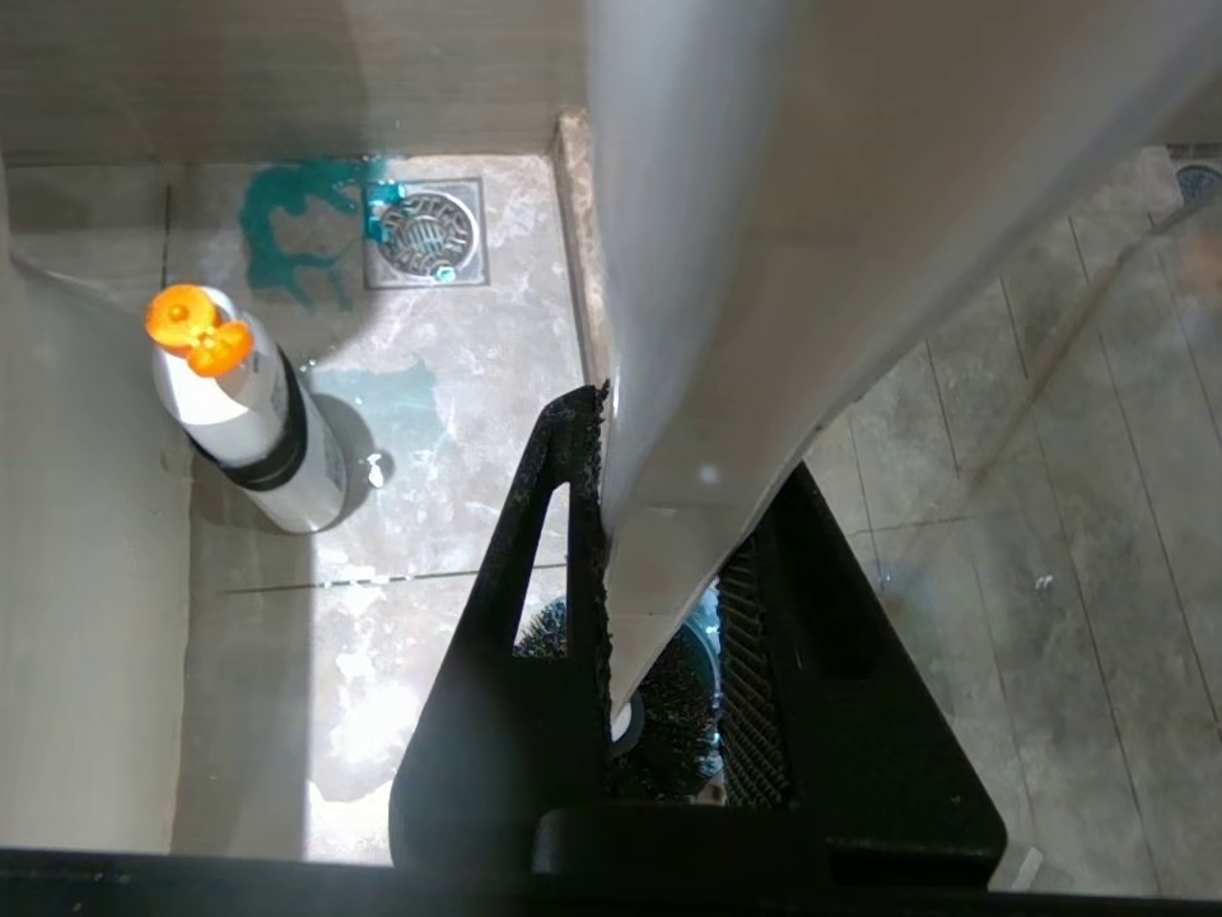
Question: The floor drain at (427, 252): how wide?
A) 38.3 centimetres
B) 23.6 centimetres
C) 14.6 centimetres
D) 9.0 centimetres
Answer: D

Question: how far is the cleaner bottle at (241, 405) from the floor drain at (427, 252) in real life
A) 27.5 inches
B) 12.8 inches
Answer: B

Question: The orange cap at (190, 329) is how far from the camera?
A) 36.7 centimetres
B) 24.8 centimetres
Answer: A

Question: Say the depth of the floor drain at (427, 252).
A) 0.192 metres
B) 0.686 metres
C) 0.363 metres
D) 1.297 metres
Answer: B

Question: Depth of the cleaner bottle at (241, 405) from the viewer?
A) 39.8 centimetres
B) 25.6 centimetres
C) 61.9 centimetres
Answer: A

